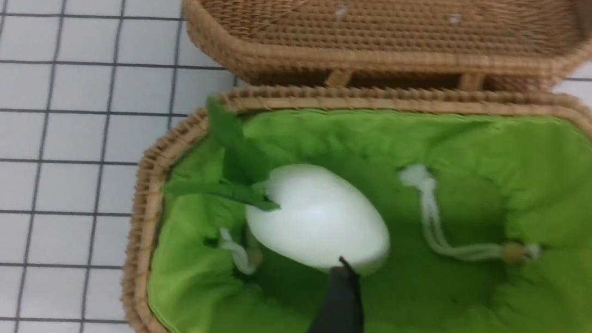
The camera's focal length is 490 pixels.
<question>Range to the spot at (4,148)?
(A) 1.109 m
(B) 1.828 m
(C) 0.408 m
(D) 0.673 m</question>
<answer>C</answer>
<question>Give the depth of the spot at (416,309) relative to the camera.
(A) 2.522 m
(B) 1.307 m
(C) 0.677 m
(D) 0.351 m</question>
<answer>D</answer>
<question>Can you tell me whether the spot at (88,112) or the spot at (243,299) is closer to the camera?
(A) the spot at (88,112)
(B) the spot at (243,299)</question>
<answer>B</answer>
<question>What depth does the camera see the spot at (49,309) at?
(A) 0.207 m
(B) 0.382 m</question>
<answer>B</answer>
